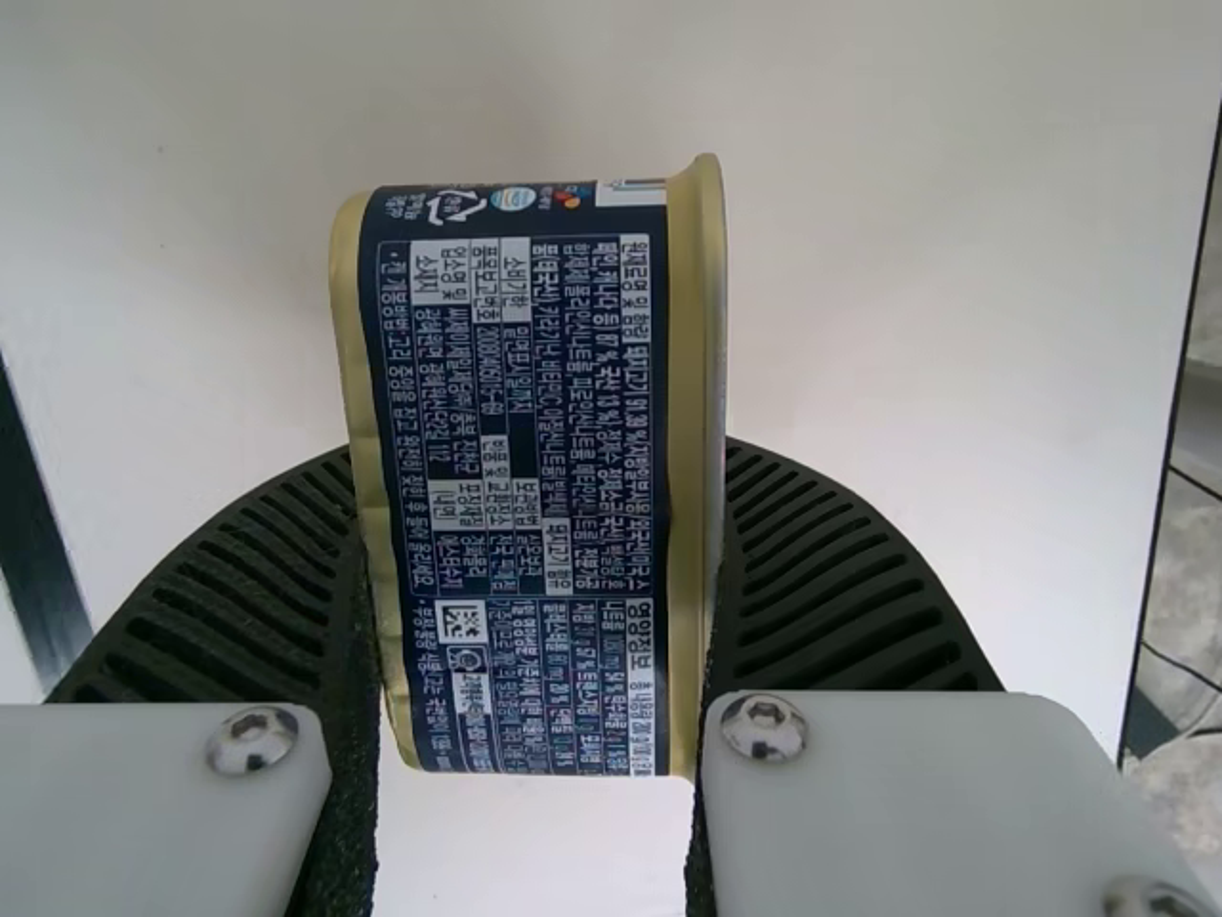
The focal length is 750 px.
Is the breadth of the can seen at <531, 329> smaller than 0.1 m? yes
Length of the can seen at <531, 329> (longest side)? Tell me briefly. Best guess, 0.08 m.
